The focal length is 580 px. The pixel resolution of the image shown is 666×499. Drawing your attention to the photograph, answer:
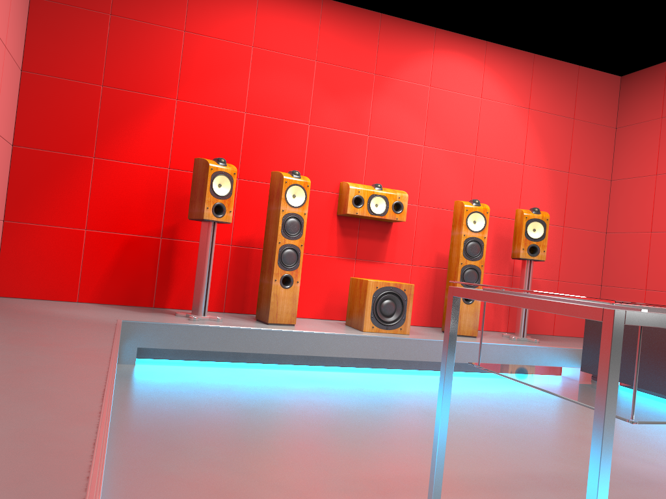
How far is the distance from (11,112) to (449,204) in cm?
330

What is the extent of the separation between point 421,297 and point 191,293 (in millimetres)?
1875

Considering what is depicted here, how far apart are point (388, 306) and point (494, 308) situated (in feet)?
4.75

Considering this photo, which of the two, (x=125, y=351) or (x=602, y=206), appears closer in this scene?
(x=125, y=351)

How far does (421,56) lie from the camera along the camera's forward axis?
4776 mm

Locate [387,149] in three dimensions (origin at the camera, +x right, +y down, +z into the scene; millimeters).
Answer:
(447, -817, 4689)

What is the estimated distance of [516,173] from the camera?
5.10m

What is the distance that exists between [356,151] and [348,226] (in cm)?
60

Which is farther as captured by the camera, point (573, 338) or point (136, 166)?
point (573, 338)

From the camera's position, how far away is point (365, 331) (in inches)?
157

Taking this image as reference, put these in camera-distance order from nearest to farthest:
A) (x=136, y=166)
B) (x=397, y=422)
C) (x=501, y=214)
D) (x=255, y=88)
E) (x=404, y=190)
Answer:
(x=397, y=422) → (x=136, y=166) → (x=255, y=88) → (x=404, y=190) → (x=501, y=214)

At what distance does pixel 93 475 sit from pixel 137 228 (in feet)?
10.4

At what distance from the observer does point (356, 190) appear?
4.36 metres

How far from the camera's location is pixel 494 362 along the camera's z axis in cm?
412

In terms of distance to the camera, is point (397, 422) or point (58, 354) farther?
point (397, 422)

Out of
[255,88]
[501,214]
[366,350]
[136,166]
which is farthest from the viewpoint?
[501,214]

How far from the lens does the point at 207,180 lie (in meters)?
3.65

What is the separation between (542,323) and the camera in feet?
17.1

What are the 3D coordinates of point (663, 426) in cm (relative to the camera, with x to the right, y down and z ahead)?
(181, 97, 316)

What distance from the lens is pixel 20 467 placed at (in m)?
1.11

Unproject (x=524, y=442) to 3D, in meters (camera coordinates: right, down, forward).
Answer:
(0.85, 0.86, 2.55)

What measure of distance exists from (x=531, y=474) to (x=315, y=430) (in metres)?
0.85

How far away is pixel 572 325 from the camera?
532cm
